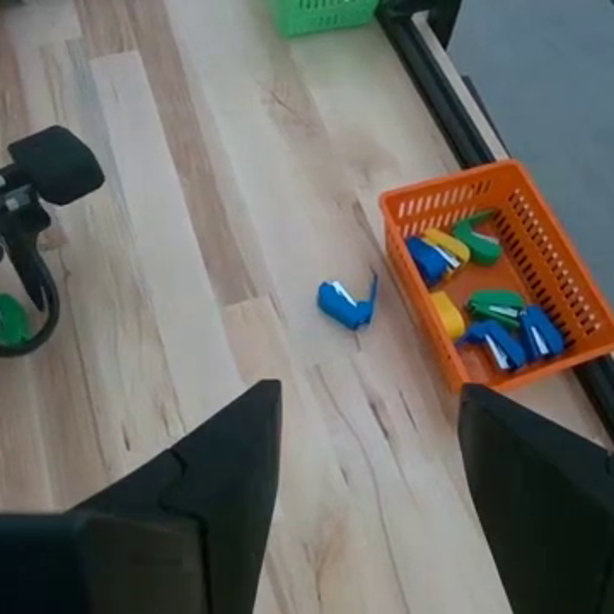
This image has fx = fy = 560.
Estimate the distance from the fingertips to the orange bin located at (541, 270). 0.330 m.
Would a 0.4 m advance of the TCP along its approach vector fall short of the small blue V-shaped stapler remover located at (350, 309)? Nope.
